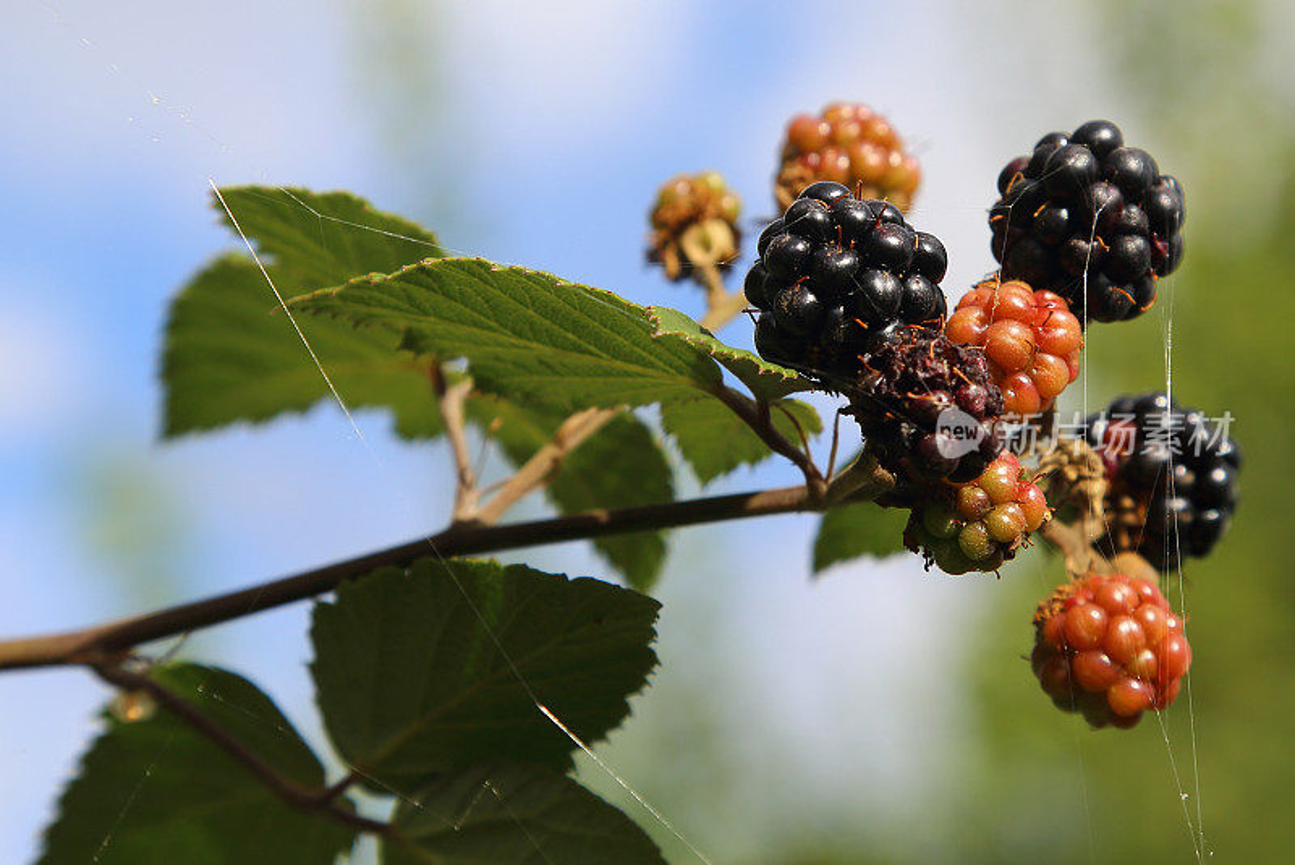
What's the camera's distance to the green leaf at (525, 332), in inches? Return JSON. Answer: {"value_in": 6.2}
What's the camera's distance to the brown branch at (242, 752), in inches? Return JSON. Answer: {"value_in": 6.7}
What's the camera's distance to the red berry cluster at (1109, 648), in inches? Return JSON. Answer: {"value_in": 6.4}
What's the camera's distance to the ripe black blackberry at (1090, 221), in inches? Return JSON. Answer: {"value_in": 6.1}
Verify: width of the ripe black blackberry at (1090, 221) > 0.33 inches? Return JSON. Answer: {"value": true}
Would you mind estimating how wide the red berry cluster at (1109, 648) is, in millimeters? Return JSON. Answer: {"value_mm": 16}
